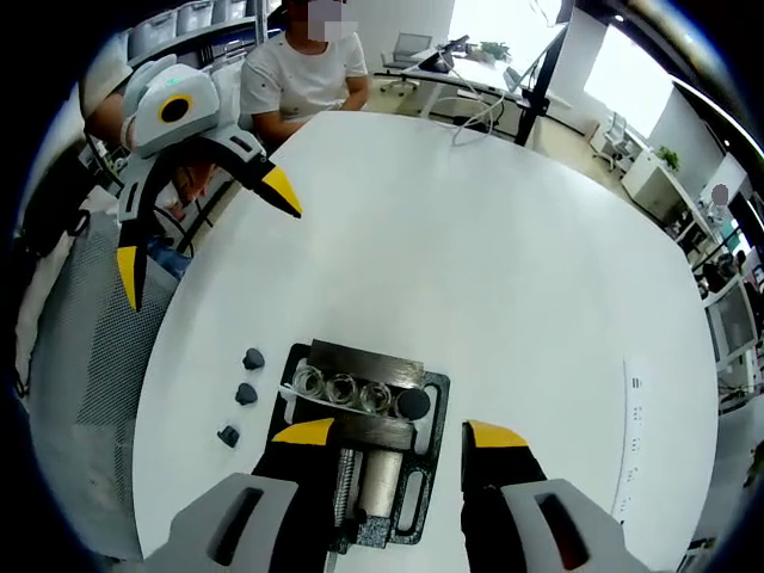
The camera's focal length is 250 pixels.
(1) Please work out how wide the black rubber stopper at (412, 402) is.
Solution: approx. 2.0 cm
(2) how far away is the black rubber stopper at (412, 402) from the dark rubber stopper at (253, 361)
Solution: approx. 13.9 cm
